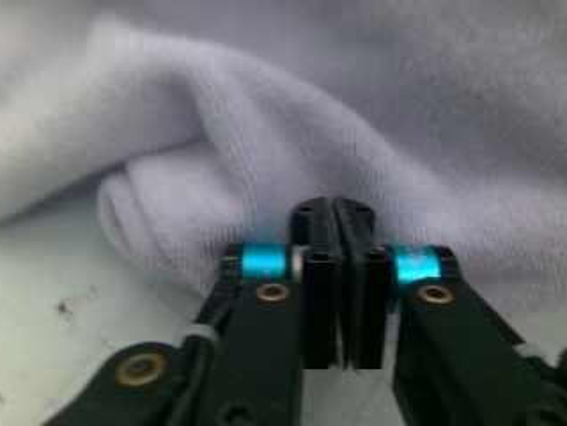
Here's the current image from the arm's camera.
Checking: how far is point <78, 272> from point <54, 302> (cm)? Leave out the unit.
=> 1.1
When you look at this photo, can you tell me which of the two, point <256, 68> or point <50, 141>, is positioned farther away from the camera that took it?
=> point <50, 141>
does point <225, 205> sit further than 7 cm away from the lens
=> yes
Estimate the distance that separates point <29, 272> and point <50, 141>. Give it in cm. Leave out the unit.
=> 4.5
Of point <29, 272> and point <341, 258>, which lies nearer to the camera?
=> point <341, 258>
Find the distance between point <54, 302> and the camera. Give it in cm. Leave out the unit.
=> 12.4
